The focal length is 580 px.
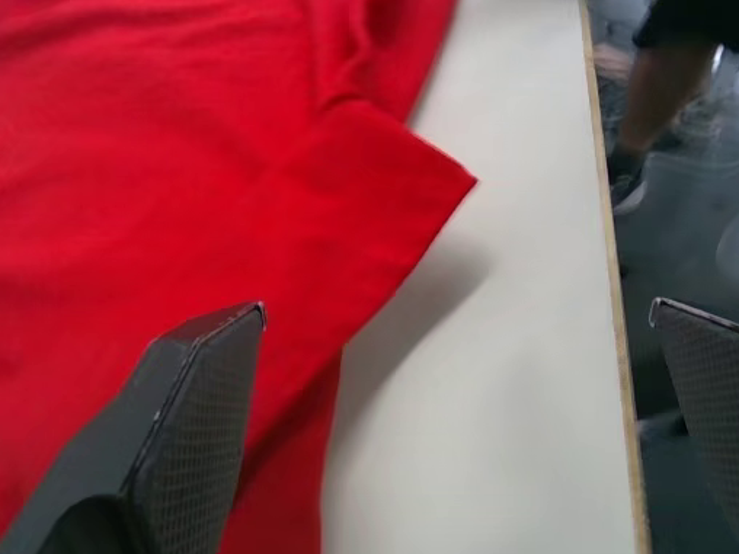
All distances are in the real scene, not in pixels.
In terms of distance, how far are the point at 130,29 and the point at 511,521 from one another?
0.29 metres

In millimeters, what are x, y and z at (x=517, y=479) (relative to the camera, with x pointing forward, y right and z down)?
(132, 34, 47)

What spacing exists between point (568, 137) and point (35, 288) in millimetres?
195

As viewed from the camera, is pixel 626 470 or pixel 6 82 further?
pixel 6 82

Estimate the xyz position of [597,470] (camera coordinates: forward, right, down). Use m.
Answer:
(0.132, 0.053, 0.045)

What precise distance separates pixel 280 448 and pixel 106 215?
116 mm

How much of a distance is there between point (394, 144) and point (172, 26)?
0.573 feet

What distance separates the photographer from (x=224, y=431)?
80mm

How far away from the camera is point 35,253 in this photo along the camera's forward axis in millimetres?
194

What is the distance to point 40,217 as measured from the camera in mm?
207

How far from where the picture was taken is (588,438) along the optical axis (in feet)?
0.45

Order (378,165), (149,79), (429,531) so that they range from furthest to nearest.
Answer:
(149,79) > (378,165) > (429,531)

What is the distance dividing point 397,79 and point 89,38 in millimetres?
163

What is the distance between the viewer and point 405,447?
138 millimetres

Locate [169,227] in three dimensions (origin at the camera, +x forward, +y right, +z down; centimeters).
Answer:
(19.8, -6.8, -1.7)

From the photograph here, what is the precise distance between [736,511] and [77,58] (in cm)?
31.0

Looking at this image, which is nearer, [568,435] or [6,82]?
[568,435]

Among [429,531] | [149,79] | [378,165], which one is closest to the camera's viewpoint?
[429,531]

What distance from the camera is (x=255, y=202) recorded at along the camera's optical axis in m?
0.20

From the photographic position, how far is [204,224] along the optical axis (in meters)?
0.20

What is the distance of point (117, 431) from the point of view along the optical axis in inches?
2.47

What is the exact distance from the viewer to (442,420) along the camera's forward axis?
143mm
